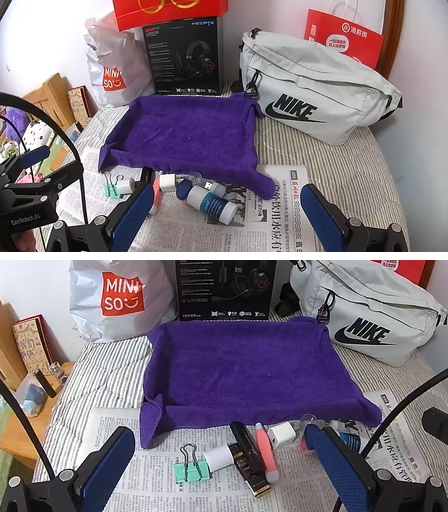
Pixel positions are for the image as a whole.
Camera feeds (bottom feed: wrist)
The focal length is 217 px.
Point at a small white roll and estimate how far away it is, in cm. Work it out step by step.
Position in the image: (218, 457)
Endpoints: (206, 463), (230, 453)
Span in pixels = sqrt((230 - 206)^2 + (463 - 453)^2) = 26 px
Physical span: about 3.1 cm
Distance = focal length * physical span / span in pixels = 217 * 3.1 / 26 = 25.9 cm
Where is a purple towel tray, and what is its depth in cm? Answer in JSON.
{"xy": [247, 365], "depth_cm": 38.6}
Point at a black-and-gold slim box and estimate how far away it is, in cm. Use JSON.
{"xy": [251, 466], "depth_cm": 24.1}
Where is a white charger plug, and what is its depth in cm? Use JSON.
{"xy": [281, 436], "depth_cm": 26.4}
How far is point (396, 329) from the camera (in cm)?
34.6
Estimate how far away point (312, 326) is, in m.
0.43
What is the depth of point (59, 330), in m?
0.57
